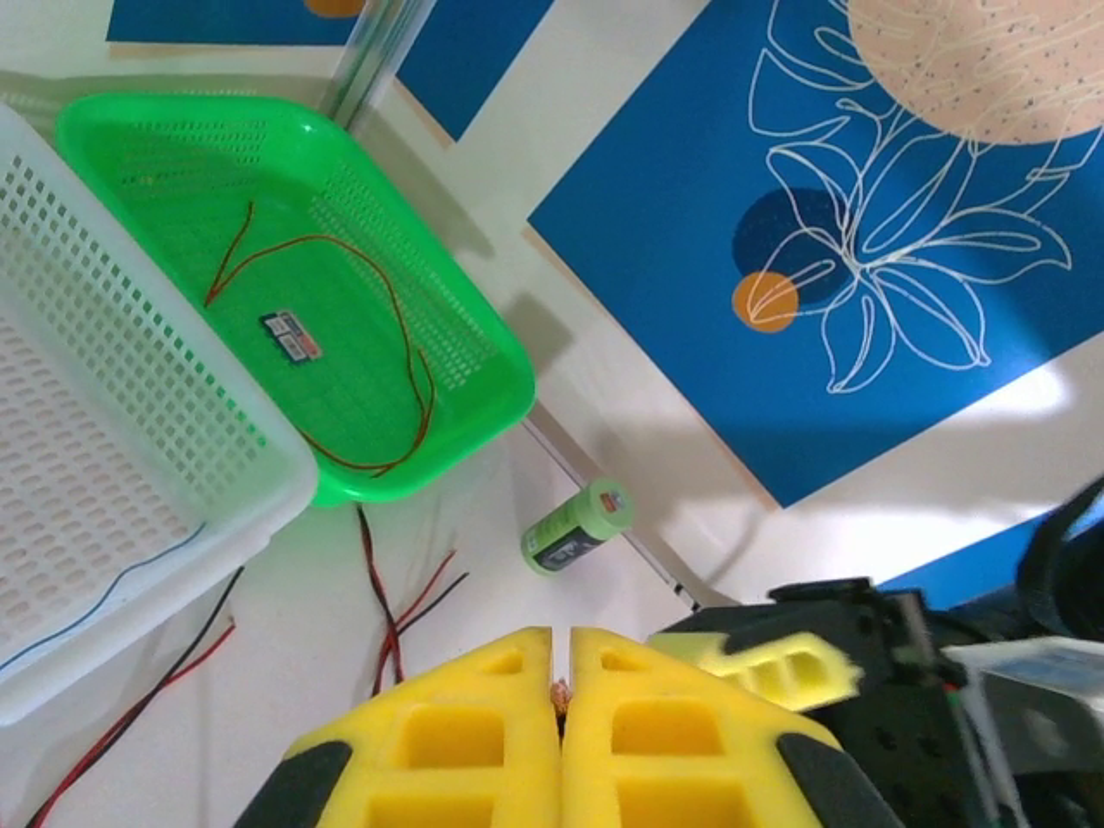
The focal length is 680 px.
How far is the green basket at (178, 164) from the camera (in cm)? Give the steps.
True span ≈ 37.1 cm
Opposite edges: (178, 95), (449, 467)
Span in pixels = √((449 − 178)² + (467 − 95)²) = 460 px
Distance = focal length × true span / span in pixels = 680 × 37.1 / 460 = 54.8 cm
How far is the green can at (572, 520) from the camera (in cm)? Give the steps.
True span ≈ 4.5 cm
Opposite edges: (562, 504), (590, 547)
Span in pixels = √((590 − 562)² + (547 − 504)²) = 51 px
Distance = focal length × true span / span in pixels = 680 × 4.5 / 51 = 60.0 cm
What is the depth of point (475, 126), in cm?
70.5
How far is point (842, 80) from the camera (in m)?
0.549
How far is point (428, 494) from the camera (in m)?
0.608
